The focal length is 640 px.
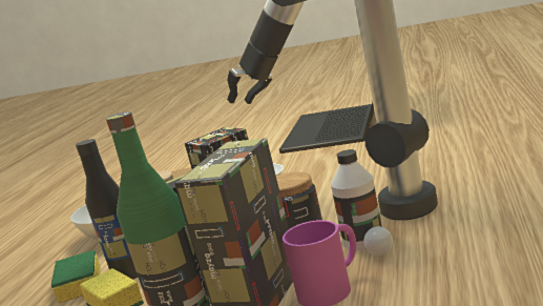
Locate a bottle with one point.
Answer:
(354, 198)

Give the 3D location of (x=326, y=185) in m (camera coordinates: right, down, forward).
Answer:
(0.109, 0.065, 1.276)

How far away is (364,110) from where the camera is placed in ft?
5.66

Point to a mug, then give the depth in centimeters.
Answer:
(319,262), 81.4 centimeters

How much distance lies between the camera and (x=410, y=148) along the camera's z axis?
3.274 feet

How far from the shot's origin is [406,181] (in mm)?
1028

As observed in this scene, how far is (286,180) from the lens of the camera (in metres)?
1.05

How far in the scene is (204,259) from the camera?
805 mm

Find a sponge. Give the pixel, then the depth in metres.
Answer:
(111,294), 0.938 metres

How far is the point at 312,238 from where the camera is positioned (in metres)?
0.88

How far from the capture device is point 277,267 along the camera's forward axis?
87.6cm

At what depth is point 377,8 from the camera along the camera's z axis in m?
0.95

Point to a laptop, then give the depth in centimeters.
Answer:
(329, 128), 163.0 centimeters

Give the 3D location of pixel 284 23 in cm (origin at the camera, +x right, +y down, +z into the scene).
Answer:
(2.3, -22.4, 113.3)

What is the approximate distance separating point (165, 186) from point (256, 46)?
1.436 feet

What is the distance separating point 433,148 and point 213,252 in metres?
0.70

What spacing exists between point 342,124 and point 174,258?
91.8 cm
